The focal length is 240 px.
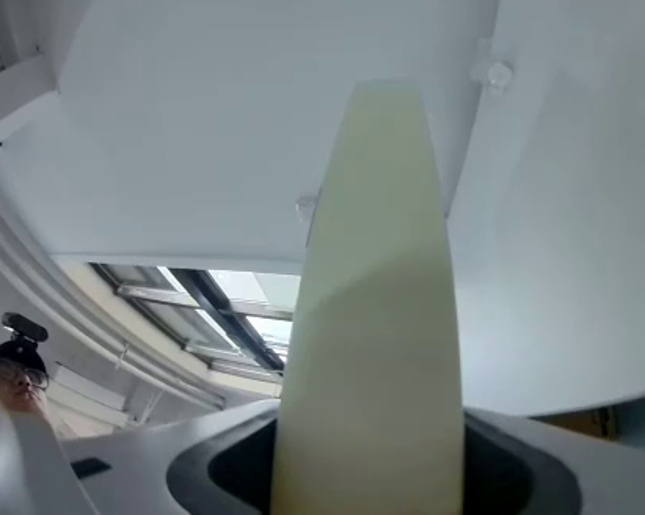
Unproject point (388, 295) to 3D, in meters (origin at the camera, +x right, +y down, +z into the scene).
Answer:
(0.026, 0.015, 0.092)

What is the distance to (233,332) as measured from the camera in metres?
2.58

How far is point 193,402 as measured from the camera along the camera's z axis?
14.882ft

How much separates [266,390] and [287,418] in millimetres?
4962

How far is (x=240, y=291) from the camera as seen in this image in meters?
2.22

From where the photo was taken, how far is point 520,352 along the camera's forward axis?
205mm

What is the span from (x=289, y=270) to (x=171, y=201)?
64.8 centimetres

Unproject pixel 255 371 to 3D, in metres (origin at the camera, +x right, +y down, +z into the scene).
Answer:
(-1.374, 2.162, 4.316)

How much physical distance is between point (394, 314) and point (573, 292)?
193 millimetres

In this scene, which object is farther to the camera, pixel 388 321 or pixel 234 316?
pixel 234 316

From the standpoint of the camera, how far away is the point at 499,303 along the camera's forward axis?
280mm

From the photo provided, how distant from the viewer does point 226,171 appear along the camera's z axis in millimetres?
880

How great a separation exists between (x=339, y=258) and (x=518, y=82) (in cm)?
39.4

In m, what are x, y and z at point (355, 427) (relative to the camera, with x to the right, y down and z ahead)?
(0.009, 0.059, 0.070)

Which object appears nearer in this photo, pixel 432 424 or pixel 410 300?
pixel 432 424

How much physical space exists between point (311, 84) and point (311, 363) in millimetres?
731

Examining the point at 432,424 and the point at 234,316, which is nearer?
the point at 432,424

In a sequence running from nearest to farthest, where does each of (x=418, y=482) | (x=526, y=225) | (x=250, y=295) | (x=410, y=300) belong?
(x=418, y=482) → (x=410, y=300) → (x=526, y=225) → (x=250, y=295)

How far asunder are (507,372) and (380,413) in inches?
11.13

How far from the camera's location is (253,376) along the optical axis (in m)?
4.40

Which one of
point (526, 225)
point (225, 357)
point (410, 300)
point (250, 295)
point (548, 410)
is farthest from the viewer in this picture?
point (225, 357)

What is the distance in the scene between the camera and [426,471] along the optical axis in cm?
5.5

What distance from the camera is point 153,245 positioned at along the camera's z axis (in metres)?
1.36
